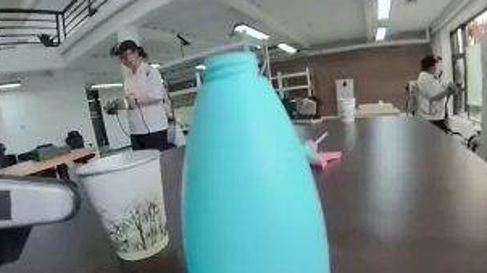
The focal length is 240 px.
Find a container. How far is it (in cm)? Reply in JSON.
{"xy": [255, 207], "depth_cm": 11.4}
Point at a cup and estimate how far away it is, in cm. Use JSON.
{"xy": [128, 204], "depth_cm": 19.6}
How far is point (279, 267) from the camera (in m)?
0.12
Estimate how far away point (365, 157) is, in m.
0.43
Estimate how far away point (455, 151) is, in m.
0.39
